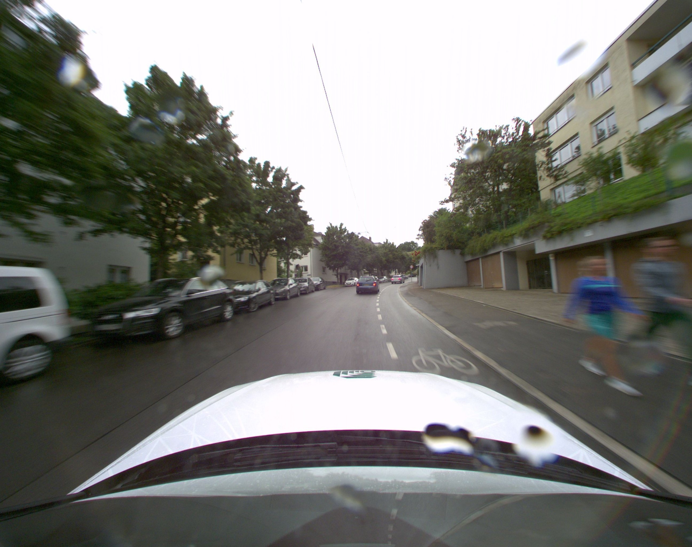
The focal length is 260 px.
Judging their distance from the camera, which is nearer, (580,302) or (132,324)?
(580,302)

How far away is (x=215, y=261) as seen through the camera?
19.9 m

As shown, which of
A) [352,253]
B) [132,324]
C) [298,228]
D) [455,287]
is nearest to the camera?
[132,324]

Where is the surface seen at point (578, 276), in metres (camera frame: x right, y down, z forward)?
(3.20, 0.07, 3.64)

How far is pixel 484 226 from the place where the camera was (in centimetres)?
2368

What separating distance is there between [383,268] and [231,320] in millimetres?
62962

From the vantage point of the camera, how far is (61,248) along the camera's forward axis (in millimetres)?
9984

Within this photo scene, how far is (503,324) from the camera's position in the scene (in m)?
6.76

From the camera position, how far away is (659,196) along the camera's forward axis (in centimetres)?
832

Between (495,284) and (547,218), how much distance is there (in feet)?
21.7

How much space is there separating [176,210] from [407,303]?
11269mm

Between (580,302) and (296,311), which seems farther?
(296,311)

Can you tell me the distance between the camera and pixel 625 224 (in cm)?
900

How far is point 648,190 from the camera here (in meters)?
9.64

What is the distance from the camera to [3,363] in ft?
12.8

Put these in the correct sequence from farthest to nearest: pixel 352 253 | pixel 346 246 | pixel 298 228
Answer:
pixel 352 253 → pixel 346 246 → pixel 298 228

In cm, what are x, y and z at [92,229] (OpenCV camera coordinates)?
(-909, -147, 912)

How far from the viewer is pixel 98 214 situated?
23.3 ft

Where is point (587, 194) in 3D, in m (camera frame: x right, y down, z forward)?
(12.51, -4.02, 13.66)

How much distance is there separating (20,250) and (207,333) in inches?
314

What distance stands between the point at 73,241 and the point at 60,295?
8304 mm

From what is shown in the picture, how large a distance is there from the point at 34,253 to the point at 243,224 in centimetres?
887

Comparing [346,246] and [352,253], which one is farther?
[352,253]
